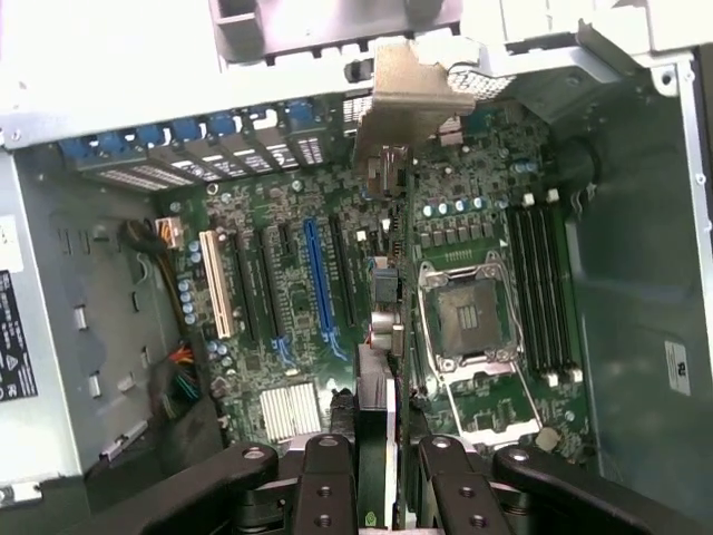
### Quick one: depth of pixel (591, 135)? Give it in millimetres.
302mm.

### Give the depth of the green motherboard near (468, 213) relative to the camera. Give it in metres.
0.359m.

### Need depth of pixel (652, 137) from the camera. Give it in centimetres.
23.7cm.

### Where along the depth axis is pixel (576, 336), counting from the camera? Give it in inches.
14.5in.

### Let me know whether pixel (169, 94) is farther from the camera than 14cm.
Yes.

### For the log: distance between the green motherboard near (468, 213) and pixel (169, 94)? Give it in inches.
9.4in.

